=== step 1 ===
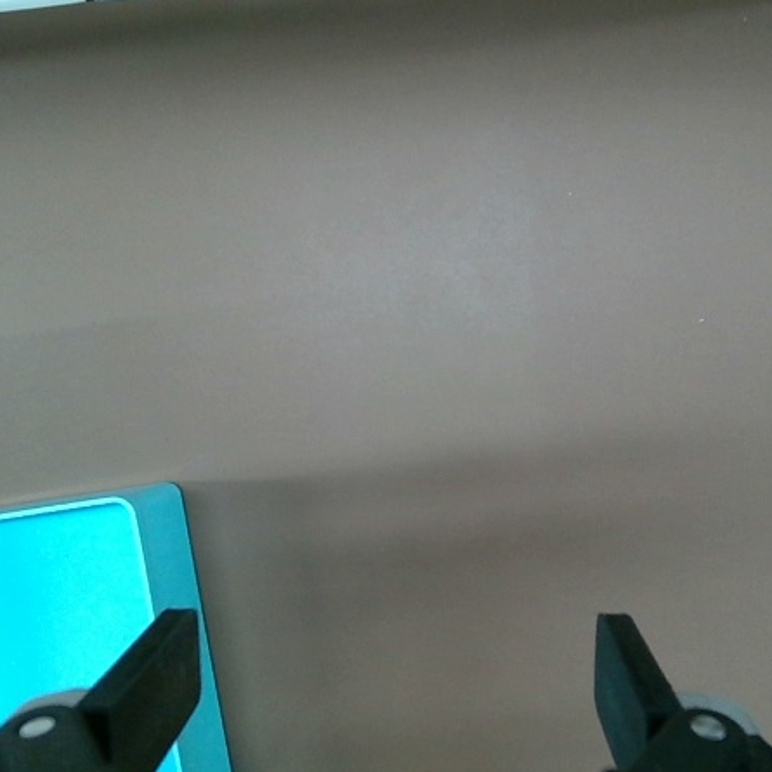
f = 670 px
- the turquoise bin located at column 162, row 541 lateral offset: 0.200m left
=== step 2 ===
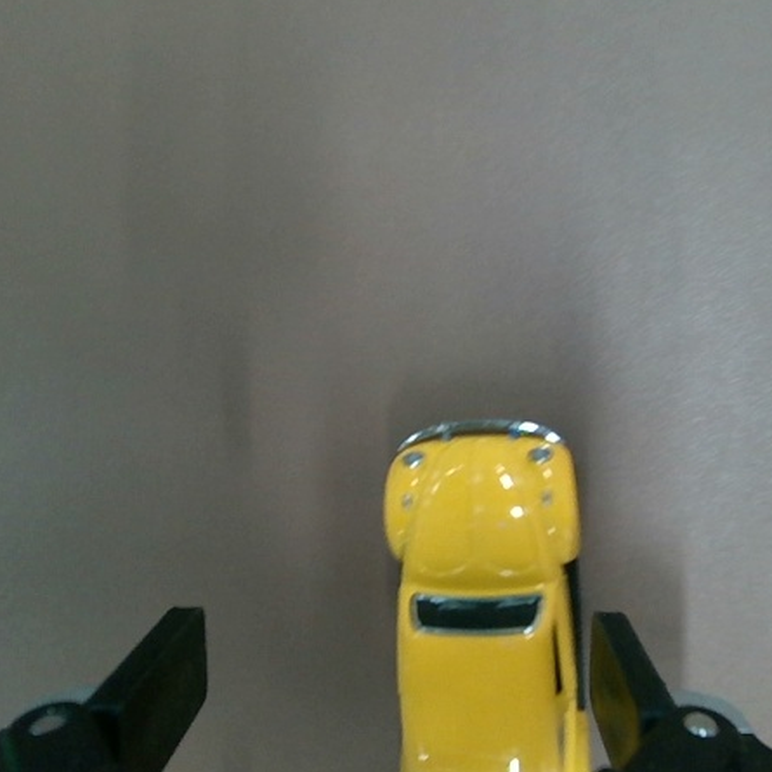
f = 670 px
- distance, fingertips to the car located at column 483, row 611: 0.028m
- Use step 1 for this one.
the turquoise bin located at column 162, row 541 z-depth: 0.502m
